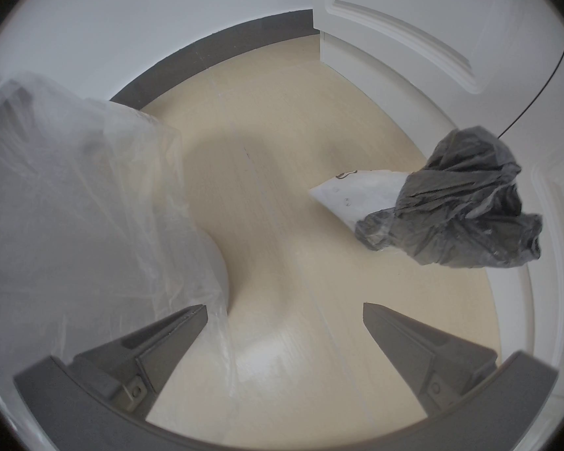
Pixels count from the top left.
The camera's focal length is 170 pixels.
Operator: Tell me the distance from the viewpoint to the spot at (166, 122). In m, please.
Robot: Approximately 0.309 meters
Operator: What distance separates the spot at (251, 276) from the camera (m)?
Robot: Approximately 0.211 meters
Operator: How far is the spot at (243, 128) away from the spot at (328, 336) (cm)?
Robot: Approximately 34.3 centimeters
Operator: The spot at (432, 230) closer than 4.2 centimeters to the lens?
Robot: No
